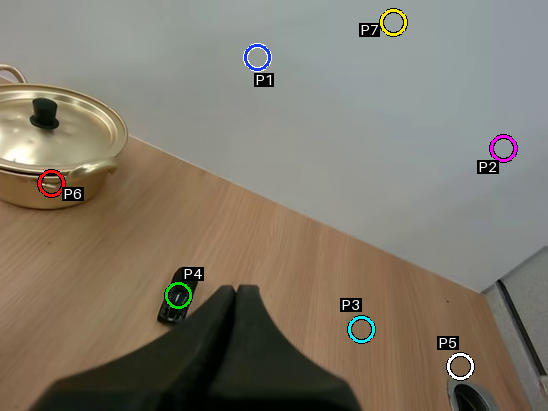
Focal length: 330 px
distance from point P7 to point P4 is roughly thirty-nine centimetres
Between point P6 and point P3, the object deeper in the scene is point P3.
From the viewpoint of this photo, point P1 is forty-three centimetres away.
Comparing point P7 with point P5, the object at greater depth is point P5.
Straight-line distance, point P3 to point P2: thirty centimetres.
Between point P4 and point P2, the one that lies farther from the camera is point P2.
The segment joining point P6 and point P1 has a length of twenty-eight centimetres.
